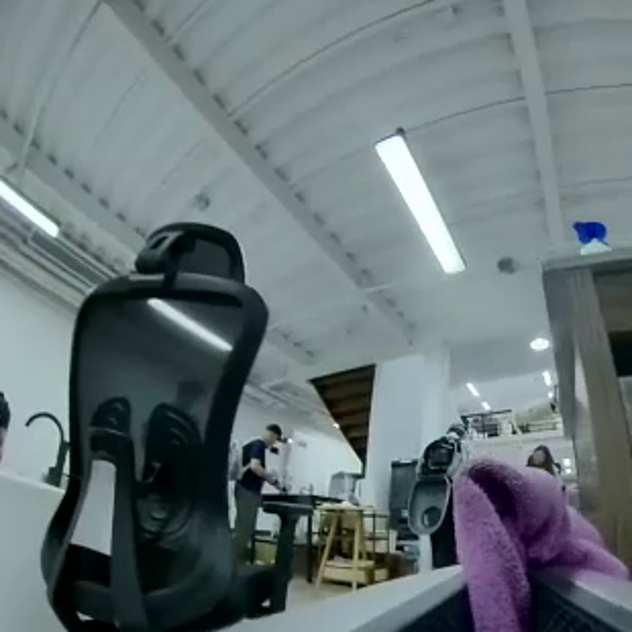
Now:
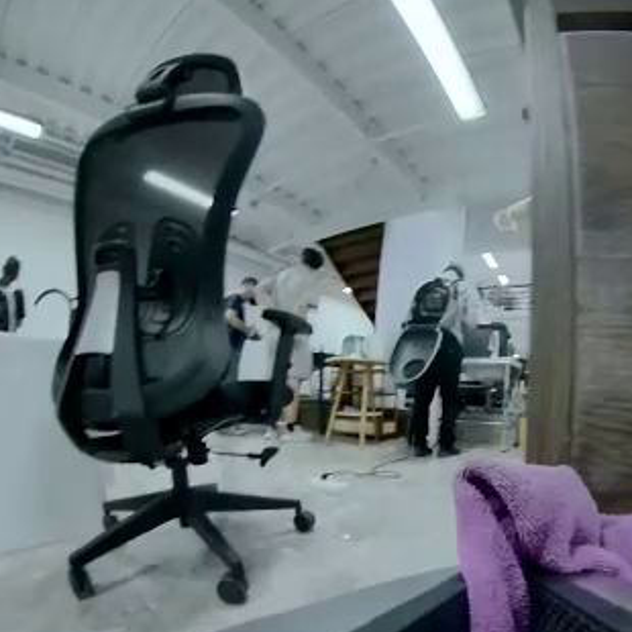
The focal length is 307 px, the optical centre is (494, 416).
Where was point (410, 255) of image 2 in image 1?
[400, 397]
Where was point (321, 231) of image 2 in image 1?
[313, 370]
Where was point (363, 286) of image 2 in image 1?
[352, 423]
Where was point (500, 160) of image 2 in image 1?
[479, 306]
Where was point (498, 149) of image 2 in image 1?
[477, 298]
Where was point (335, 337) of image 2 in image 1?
[323, 474]
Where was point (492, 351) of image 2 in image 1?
hidden
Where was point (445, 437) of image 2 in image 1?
hidden
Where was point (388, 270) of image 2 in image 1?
[378, 410]
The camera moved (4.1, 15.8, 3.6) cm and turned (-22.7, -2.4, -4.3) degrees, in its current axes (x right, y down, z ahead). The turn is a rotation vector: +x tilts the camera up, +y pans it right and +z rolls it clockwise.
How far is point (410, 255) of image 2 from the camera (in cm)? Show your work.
Same point in image 1: (400, 397)
Lens distortion: too large to triangulate
Depth ≈ 329.3 cm
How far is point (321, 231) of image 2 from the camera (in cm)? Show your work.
Same point in image 1: (313, 370)
Lens distortion: too large to triangulate
Depth ≈ 353.7 cm
